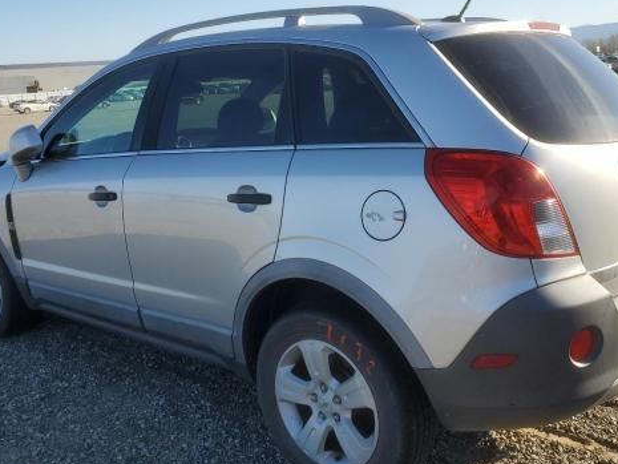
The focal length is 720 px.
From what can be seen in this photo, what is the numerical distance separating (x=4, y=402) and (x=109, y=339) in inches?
36.5

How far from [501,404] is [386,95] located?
3.79ft

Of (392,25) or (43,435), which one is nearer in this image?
(392,25)

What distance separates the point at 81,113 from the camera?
13.2 ft

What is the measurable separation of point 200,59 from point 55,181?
1.18 meters

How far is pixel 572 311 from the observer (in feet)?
7.38

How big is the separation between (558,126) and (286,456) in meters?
1.69

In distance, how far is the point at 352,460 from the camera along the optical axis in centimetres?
275

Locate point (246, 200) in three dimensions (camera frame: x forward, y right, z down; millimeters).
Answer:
(2908, -252, -129)

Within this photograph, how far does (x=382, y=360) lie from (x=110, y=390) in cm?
196

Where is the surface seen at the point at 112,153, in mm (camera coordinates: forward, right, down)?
(3716, -1011, -404)

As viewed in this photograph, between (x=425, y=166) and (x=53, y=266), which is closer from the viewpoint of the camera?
(x=425, y=166)

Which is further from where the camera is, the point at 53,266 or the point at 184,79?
the point at 53,266

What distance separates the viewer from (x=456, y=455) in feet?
10.0

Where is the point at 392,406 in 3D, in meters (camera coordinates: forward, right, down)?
(2.55, 0.30, 0.62)

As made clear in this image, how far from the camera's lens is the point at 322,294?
281 centimetres

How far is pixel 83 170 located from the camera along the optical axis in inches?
151

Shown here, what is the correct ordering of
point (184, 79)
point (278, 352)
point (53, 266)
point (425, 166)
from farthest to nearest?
point (53, 266), point (184, 79), point (278, 352), point (425, 166)

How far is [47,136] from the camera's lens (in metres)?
4.21

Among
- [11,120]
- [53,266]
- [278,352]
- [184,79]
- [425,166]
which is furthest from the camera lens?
[11,120]

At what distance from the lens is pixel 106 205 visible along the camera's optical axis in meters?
3.62

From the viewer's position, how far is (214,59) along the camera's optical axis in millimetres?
3373

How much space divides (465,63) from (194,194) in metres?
1.28
